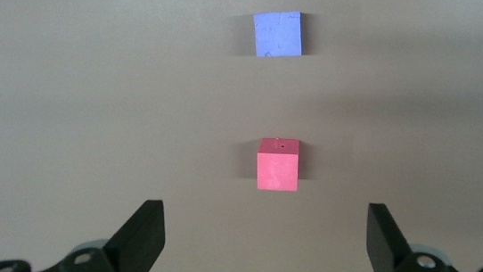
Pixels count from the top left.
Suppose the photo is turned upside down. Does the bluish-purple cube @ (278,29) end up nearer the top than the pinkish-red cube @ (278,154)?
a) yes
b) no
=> b
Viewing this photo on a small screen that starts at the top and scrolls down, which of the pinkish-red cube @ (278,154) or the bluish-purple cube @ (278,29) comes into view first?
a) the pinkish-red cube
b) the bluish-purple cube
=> b
